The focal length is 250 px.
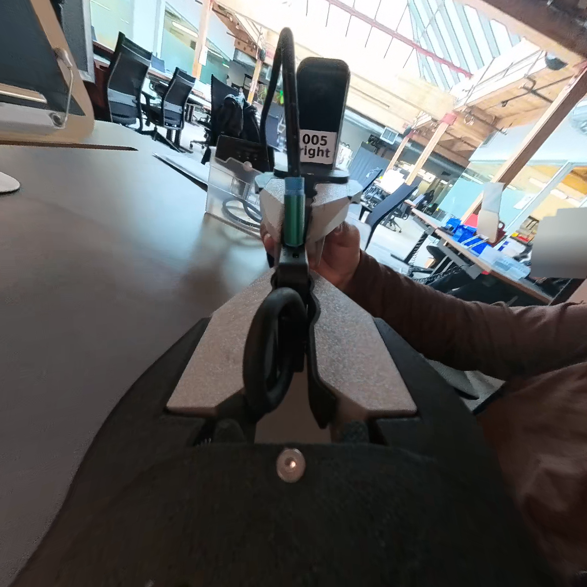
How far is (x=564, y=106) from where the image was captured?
3.078 m

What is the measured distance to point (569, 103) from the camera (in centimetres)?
305.8

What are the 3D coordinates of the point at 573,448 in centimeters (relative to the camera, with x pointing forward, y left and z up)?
(23.8, -27.0, -15.0)

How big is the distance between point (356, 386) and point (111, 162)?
0.571 metres

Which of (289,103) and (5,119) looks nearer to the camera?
(289,103)

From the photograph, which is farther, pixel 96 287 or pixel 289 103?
pixel 96 287

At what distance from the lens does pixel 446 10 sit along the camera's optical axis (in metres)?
3.987

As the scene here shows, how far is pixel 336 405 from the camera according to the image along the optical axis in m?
0.068

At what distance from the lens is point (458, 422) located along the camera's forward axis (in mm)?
61

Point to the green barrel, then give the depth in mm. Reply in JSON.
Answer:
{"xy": [292, 219], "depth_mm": 123}

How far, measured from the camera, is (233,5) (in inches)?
196.53

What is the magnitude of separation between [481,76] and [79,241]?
6.982 m

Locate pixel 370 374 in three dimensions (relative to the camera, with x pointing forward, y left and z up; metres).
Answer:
(0.073, -0.023, -0.024)

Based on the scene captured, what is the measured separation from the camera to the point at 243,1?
16.265ft

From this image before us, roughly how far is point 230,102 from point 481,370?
2166mm

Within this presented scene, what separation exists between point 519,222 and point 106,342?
589.7 cm

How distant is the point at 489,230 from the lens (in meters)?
2.059

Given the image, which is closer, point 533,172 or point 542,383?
point 542,383
